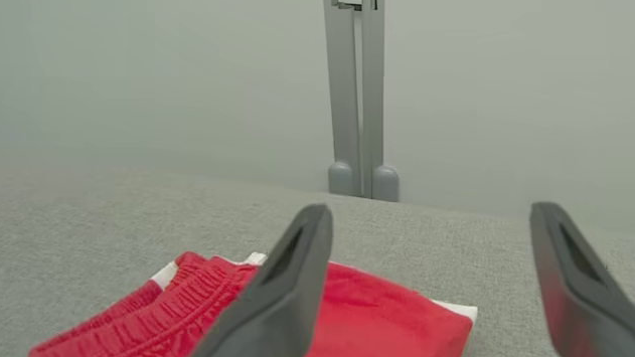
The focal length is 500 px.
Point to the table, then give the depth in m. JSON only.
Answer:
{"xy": [432, 214], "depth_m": 0.410}

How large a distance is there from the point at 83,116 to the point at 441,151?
1.924ft

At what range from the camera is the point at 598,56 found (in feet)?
1.841

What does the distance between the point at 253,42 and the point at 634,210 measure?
0.585 m

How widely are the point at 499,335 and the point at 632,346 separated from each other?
0.230 metres

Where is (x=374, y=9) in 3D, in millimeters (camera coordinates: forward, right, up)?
(639, 74, 218)

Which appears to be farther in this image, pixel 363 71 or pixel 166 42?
pixel 166 42

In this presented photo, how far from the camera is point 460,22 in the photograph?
0.604 metres

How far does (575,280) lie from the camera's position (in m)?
0.080

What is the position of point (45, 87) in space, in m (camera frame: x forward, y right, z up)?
(0.883, -0.430, 0.146)

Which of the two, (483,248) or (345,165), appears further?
(345,165)

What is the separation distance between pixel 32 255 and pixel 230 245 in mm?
134

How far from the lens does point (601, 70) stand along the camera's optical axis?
56.8cm

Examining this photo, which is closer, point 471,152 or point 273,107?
point 471,152

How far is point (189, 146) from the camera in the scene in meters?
0.844

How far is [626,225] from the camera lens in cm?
64.6

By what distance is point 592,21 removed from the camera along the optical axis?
1.790 ft

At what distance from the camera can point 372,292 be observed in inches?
10.08
